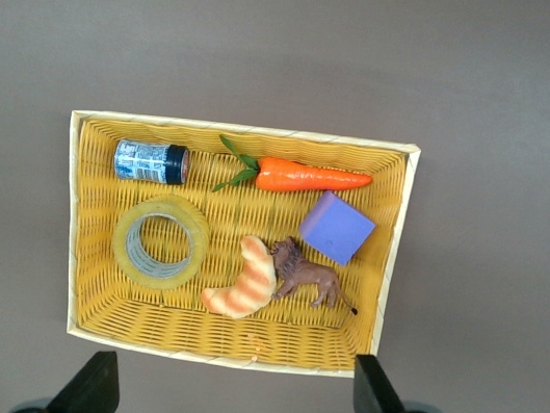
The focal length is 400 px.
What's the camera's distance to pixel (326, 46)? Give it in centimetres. 48.9 centimetres.
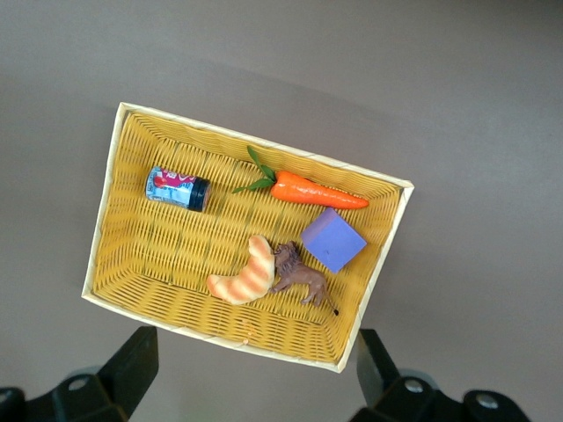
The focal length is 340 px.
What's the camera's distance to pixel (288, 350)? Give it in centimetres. 48.9 centimetres.
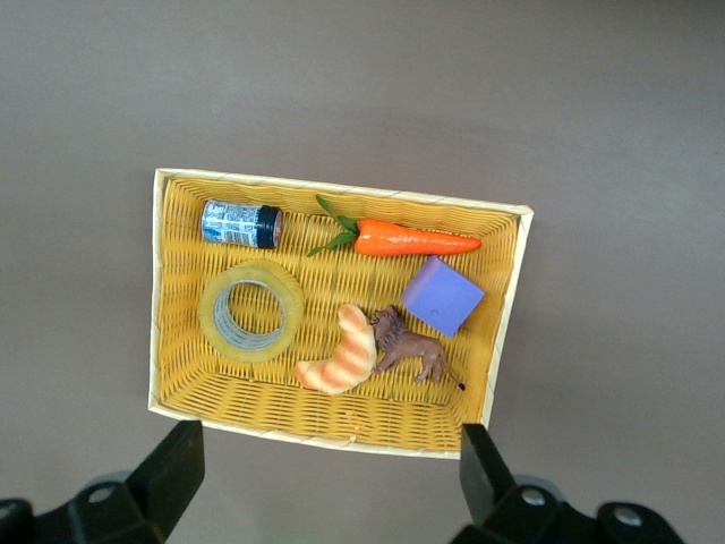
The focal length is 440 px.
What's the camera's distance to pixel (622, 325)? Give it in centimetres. 52.9 centimetres.
